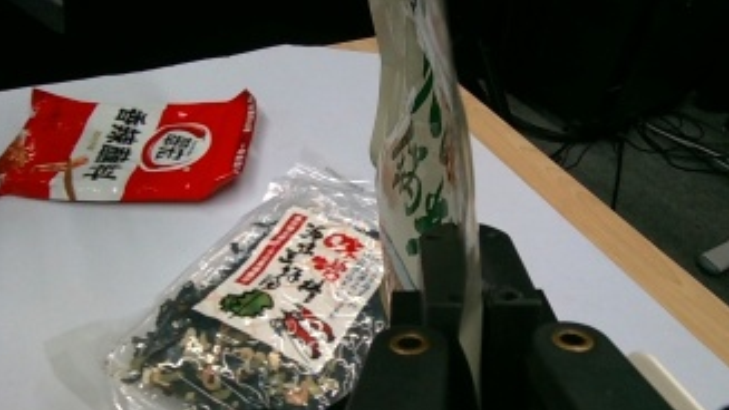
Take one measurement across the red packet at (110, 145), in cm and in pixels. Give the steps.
True size ≈ 20.6 cm
Edge pixels: (10, 145), (248, 147)
Size in pixels = √((248 - 10)² + (147 - 145)²) = 238 px
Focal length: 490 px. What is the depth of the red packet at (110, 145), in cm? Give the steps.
Distance = focal length · true size / size in pixels = 490 · 20.6 / 238 = 42.4 cm
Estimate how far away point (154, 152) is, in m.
0.460
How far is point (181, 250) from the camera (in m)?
0.389
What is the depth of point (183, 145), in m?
0.467
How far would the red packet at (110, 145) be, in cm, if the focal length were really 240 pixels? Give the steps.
Distance = focal length · true size / size in pixels = 240 · 20.6 / 238 = 20.8 cm
